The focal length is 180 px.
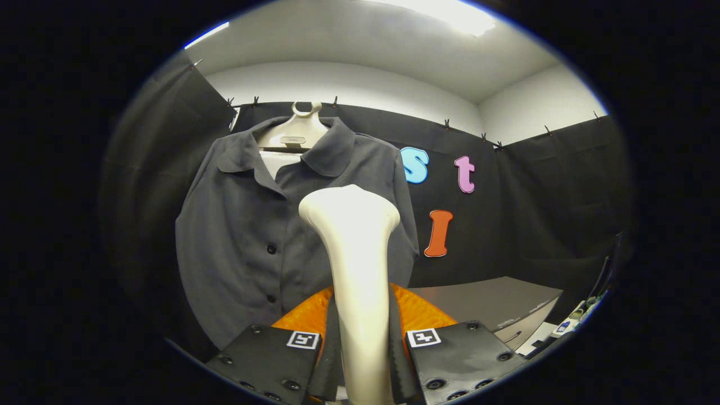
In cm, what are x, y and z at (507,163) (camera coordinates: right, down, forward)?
(118.6, -44.3, 116.5)

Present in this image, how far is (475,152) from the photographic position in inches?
47.25

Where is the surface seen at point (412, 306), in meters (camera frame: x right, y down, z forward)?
(0.029, 0.069, 0.098)

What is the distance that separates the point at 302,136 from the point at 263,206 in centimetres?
17.2

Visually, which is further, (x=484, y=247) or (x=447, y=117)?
(x=447, y=117)

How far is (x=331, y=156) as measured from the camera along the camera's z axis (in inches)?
11.28

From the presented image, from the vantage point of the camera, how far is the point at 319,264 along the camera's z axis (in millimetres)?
261

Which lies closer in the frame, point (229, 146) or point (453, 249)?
point (229, 146)

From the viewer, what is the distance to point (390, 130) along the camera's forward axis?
110.3cm

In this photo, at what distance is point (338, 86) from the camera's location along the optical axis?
5.643ft

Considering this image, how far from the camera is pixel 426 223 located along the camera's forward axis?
1051 millimetres

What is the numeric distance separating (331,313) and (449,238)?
1.13 metres

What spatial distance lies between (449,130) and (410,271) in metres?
1.35

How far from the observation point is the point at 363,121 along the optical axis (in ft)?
3.57

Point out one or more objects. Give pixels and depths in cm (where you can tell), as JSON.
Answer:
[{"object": "dark grey buttoned shirt", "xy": [247, 236], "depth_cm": 24.6}, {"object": "pale hanger", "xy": [297, 132]}, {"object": "grey tabletop", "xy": [489, 301], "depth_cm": 38.9}, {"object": "cream-white garment steamer", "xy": [355, 253], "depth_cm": 11.7}]

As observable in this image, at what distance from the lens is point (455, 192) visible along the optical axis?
3.629 feet

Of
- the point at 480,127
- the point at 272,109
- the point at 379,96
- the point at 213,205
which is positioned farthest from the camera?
the point at 480,127

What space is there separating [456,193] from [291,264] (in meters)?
1.13
